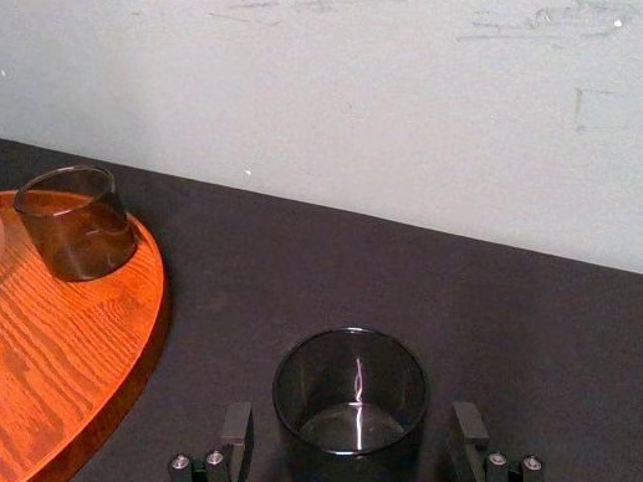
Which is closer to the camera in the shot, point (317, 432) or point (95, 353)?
point (317, 432)

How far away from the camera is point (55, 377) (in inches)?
11.08

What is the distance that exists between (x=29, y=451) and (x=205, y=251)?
0.587 ft

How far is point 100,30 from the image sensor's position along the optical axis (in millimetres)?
440

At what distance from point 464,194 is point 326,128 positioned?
119mm

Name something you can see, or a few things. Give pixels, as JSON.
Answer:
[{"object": "glass", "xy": [352, 400]}]

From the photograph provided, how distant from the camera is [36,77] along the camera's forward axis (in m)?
0.511

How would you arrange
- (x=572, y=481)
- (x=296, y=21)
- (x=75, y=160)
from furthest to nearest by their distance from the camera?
1. (x=75, y=160)
2. (x=296, y=21)
3. (x=572, y=481)

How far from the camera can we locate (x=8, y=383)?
0.281m

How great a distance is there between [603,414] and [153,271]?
0.977 ft

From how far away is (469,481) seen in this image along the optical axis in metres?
0.149

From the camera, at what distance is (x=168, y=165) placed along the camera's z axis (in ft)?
1.635

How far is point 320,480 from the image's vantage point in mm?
193

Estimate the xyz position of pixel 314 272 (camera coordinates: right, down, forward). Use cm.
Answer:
(-0.5, 2.3, 35.1)

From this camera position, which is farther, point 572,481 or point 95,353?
point 95,353

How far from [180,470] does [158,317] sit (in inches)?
6.63

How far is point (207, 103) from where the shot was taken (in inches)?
17.01

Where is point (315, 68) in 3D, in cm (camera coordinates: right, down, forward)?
(-0.4, -12.7, 36.9)
